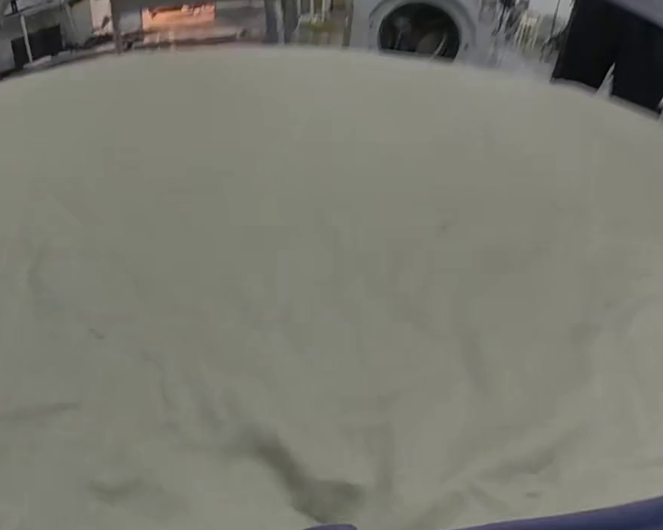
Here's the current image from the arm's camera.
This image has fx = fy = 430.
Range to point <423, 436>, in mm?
153 mm.

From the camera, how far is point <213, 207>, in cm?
26.8 cm.

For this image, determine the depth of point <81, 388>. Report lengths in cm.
15.7 cm.

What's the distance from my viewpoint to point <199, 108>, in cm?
42.7 cm.

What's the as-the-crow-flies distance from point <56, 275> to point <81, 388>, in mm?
88 mm.

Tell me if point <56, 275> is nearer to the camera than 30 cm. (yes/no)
Yes.

